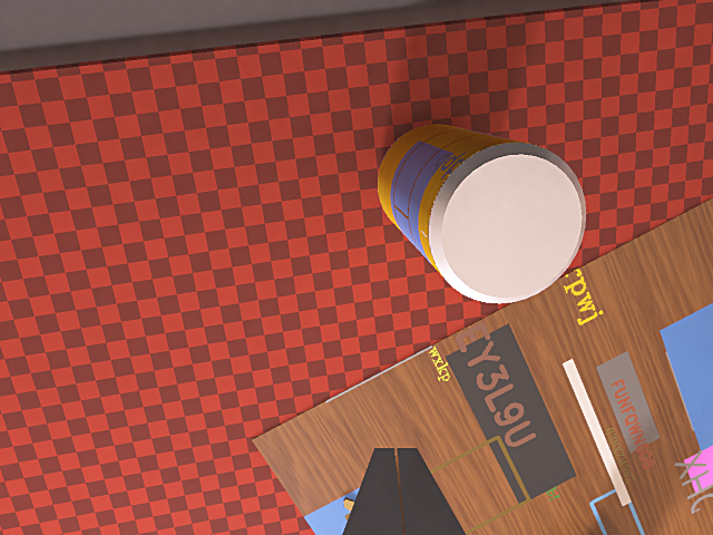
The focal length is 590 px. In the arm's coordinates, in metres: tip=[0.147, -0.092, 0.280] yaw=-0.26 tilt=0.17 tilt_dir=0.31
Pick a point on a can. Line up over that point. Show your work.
Can: at (484, 210)
Where the gripper would land: (319, 243)
Error right in the image ≈ 0.055 m
Error up in the image ≈ 0.044 m
Image right, in the arm's axes = (cos(yaw), sin(yaw)) = (cos(-0.26), sin(-0.26)) = (0.966, -0.257)
Image up, in the arm's axes = (-sin(yaw), cos(yaw)) = (0.257, 0.966)
Move = error right × image right + error up × image up = 0.055 × (0.966, -0.257) + 0.044 × (0.257, 0.966) = (0.064, 0.028) m
Target = tip + move = (0.147, -0.092) + (0.064, 0.028) = (0.211, -0.064) m
Length of the move = √(0.064² + 0.028²) = 0.070 m
Already lined up (within 0.02 m)? 0.070 ≥ 0.02, so no
